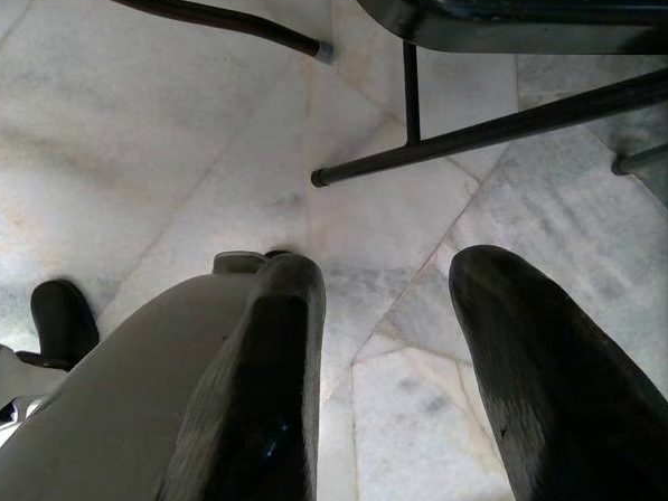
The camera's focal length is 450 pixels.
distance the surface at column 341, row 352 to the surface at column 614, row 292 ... 419 millimetres
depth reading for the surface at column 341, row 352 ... 651 millimetres
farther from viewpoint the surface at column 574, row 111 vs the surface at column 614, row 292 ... The surface at column 614, row 292
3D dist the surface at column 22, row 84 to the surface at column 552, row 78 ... 733 millimetres
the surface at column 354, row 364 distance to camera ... 653 millimetres
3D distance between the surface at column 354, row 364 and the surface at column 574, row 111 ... 442 millimetres
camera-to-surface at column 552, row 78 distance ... 645 millimetres
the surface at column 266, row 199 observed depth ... 633 millimetres
